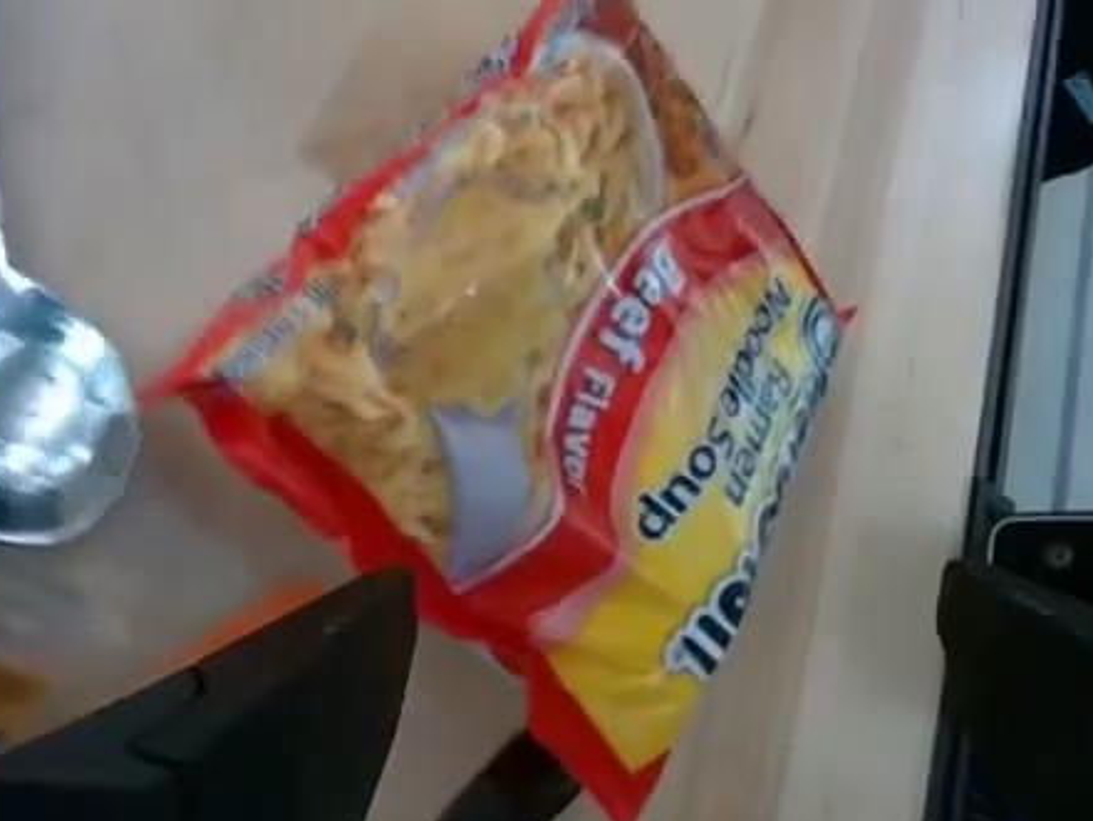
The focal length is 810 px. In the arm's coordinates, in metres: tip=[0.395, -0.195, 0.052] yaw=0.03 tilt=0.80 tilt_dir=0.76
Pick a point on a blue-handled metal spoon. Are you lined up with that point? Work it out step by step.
Blue-handled metal spoon: pixel (8, 395)
Going straight down, the gripper lands at: (563, 590)
Error right in the image ≈ -0.076 m
Error up in the image ≈ 0.026 m
Image right, in the arm's axes = (cos(yaw), sin(yaw)) = (cos(0.03), sin(0.03)) = (1.000, 0.030)
Image up, in the arm's axes = (-sin(yaw), cos(yaw)) = (-0.030, 1.000)
Move = error right · image right + error up · image up = -0.076 · (1.000, 0.030) + 0.026 · (-0.030, 1.000) = (-0.077, 0.024) m
New position = tip + move = (0.395, -0.195) + (-0.077, 0.024) = (0.318, -0.171) m
Length of the move = √((-0.077)² + 0.024²) = 0.081 m
Lined up (within 0.02 m)? 0.081 ≥ 0.02, so no
